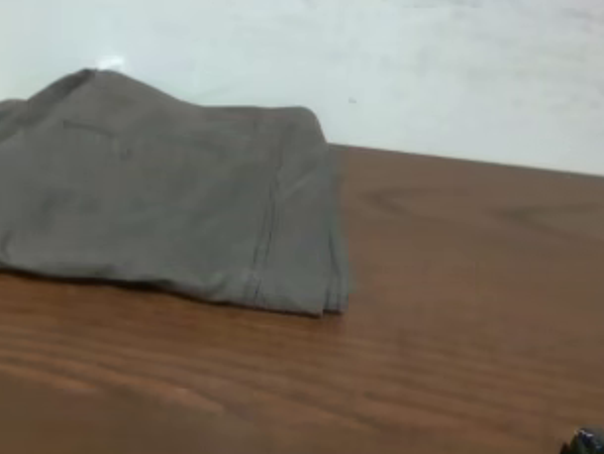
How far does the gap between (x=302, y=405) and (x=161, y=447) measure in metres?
0.074

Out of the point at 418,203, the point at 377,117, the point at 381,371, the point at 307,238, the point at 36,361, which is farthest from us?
the point at 377,117

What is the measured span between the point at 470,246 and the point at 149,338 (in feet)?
0.813

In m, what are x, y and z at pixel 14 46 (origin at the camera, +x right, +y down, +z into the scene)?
(-0.262, -0.164, 0.569)

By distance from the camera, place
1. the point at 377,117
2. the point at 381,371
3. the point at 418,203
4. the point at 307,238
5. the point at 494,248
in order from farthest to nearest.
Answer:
the point at 377,117 → the point at 418,203 → the point at 494,248 → the point at 307,238 → the point at 381,371

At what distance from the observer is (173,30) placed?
55.9 centimetres

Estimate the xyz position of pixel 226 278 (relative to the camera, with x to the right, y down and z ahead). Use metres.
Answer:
(-0.045, 0.031, 0.378)

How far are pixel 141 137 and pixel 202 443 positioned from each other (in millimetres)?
266

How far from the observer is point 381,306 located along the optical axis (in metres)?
0.406

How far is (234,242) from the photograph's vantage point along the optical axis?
0.402 m

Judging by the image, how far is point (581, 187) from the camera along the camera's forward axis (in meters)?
0.593

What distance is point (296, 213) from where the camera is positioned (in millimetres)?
430

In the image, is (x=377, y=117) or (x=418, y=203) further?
(x=377, y=117)

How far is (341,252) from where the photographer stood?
41.6 centimetres

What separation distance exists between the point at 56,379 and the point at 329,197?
0.224 m

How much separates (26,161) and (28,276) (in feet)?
0.265

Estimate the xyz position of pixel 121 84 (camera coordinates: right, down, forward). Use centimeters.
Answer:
(-15.4, -12.1, 54.0)

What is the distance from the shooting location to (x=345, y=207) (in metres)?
0.509

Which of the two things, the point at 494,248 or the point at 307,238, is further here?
the point at 494,248

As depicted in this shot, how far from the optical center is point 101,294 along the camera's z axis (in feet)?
1.254

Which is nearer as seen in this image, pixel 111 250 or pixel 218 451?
pixel 218 451

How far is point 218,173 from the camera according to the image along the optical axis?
0.459 metres

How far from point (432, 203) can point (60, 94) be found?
1.042 feet
